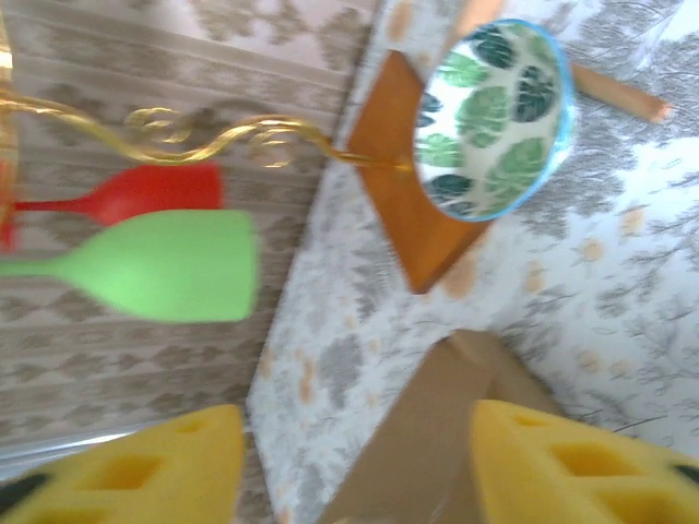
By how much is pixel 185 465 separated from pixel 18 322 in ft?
2.191

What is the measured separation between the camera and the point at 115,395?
753 millimetres

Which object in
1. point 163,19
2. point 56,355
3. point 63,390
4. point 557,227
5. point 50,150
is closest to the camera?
point 557,227

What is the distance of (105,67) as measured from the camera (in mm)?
414

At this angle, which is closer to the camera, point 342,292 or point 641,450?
point 641,450

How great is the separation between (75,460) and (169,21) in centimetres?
45.2

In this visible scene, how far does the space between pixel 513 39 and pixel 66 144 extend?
17.55 inches

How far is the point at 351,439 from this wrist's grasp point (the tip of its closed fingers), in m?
0.462

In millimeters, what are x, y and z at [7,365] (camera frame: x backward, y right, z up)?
(-616, -505, -151)

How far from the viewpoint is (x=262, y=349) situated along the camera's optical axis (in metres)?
0.826

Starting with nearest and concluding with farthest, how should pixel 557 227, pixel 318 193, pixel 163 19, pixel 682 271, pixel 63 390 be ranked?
1. pixel 682 271
2. pixel 557 227
3. pixel 163 19
4. pixel 318 193
5. pixel 63 390

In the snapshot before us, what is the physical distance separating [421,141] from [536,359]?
177mm

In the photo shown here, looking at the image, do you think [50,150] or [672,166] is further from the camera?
[50,150]

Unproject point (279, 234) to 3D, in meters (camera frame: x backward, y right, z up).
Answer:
(-0.644, -0.111, 0.041)

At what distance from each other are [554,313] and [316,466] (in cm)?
45.0

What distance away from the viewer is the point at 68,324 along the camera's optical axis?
2.002 ft

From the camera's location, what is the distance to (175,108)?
465 millimetres

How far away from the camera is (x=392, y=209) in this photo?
0.412 meters

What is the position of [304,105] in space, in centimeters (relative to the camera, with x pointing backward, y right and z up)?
(-51.9, -5.9, 19.1)

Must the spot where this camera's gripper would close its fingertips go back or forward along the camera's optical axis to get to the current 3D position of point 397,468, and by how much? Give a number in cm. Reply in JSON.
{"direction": "forward", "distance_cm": 10.4}

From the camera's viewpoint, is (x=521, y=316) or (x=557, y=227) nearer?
(x=557, y=227)

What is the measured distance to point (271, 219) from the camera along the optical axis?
62.0 centimetres

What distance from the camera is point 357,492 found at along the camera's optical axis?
19.0 centimetres

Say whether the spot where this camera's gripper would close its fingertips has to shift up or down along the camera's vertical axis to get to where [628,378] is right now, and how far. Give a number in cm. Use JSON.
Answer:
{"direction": "down", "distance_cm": 3.1}

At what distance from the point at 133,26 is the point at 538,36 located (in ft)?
1.203

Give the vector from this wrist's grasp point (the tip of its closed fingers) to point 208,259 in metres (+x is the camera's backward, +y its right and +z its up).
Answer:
(-0.177, -0.093, 0.037)

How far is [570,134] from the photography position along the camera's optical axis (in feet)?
0.878
